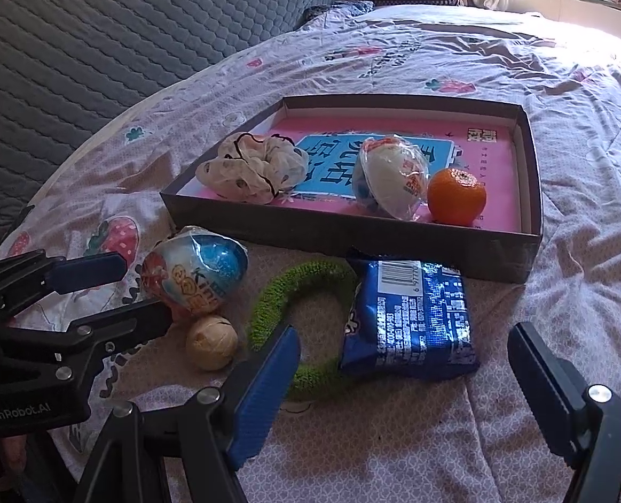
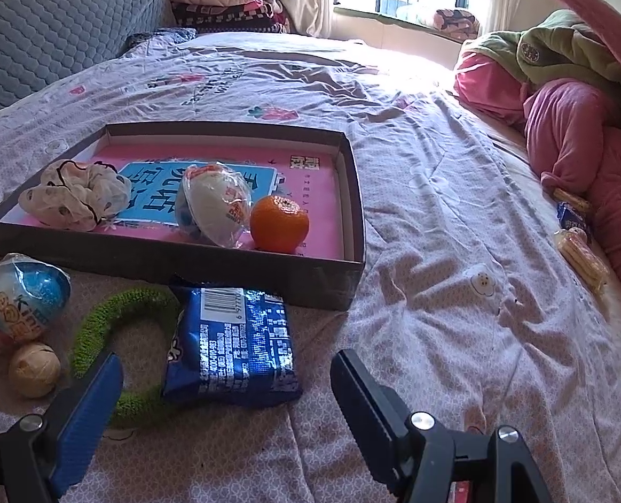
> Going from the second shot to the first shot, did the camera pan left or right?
Left
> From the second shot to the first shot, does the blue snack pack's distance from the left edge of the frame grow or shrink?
Grow
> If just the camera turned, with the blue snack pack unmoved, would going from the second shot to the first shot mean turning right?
No
